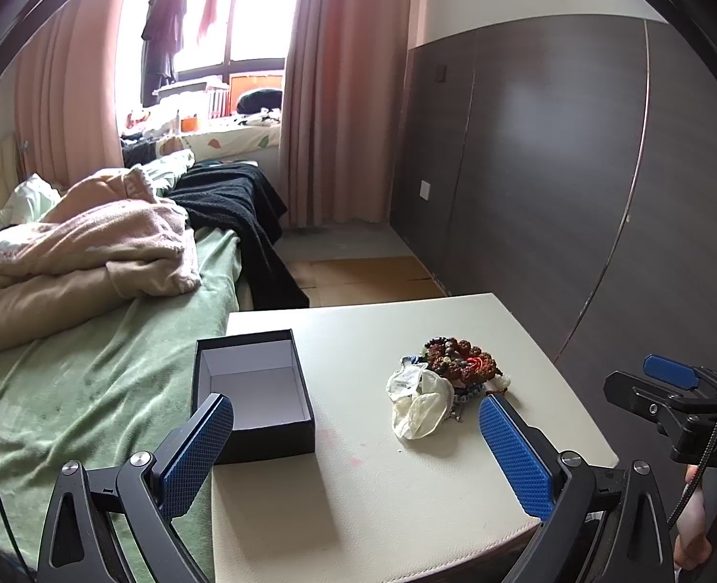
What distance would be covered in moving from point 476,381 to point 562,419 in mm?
139

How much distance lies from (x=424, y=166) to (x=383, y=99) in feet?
1.537

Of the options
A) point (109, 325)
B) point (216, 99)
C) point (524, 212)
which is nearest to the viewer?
point (109, 325)

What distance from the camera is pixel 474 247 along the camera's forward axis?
107.1cm

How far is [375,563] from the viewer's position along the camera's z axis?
0.158m

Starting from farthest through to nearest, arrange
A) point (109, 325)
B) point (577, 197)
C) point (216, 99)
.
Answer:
point (216, 99), point (577, 197), point (109, 325)

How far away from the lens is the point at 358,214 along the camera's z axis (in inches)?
70.18

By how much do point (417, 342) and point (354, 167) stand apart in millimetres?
1454

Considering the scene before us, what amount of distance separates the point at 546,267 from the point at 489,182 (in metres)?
0.388

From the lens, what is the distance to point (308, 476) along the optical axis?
0.224 metres

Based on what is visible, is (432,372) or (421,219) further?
(421,219)

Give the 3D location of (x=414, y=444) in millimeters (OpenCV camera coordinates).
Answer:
(56, 150, 260)

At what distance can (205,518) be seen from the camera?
0.172 metres

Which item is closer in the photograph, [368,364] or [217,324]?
[368,364]

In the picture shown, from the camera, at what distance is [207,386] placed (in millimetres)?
272

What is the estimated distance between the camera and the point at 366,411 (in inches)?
11.51

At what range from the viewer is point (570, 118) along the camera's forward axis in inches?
21.09

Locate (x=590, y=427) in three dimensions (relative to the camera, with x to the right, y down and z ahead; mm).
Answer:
(296, 165, 258)

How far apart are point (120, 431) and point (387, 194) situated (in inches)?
69.18

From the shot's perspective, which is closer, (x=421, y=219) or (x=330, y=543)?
(x=330, y=543)

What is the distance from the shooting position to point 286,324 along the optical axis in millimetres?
395

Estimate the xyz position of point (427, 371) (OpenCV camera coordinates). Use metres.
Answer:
(0.073, 0.084, 0.299)

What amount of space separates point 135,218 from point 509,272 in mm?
1028
